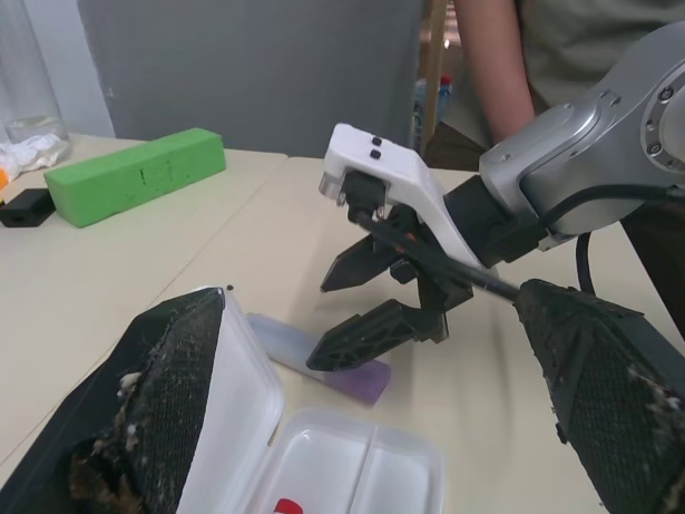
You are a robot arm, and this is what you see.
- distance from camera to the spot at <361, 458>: 23.0 centimetres
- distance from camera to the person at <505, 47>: 63.2 centimetres
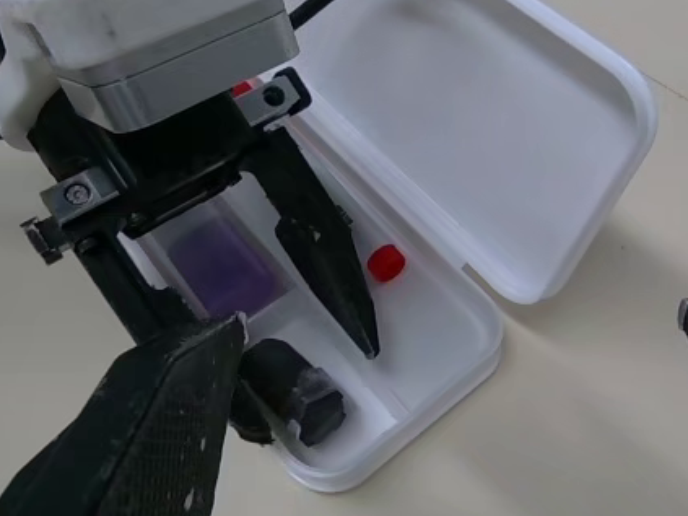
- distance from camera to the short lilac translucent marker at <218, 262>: 24.9 centimetres
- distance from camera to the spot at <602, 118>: 18.2 centimetres
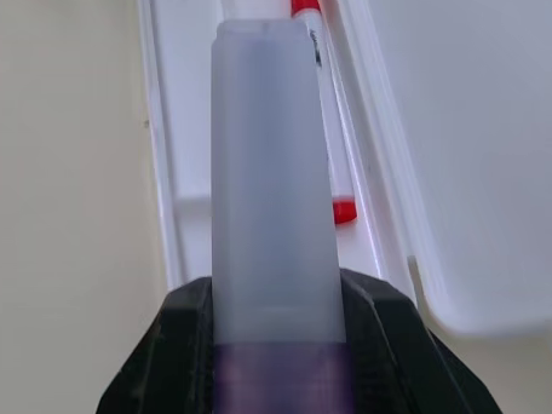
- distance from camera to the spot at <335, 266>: 9.2 centimetres
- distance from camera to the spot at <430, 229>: 18.3 centimetres
